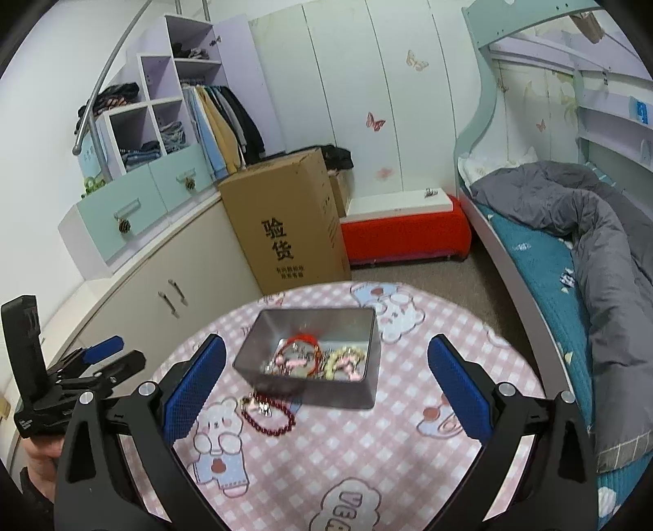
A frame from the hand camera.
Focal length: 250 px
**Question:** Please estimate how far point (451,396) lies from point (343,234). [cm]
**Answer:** Roughly 141.0 centimetres

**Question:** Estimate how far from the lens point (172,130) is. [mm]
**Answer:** Roughly 957 millimetres

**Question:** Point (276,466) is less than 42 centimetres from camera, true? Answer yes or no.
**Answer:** Yes

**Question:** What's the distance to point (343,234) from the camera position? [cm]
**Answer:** Roughly 147.0 centimetres

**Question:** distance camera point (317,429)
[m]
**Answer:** Roughly 0.228 metres

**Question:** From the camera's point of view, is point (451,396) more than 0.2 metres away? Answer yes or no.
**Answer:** No

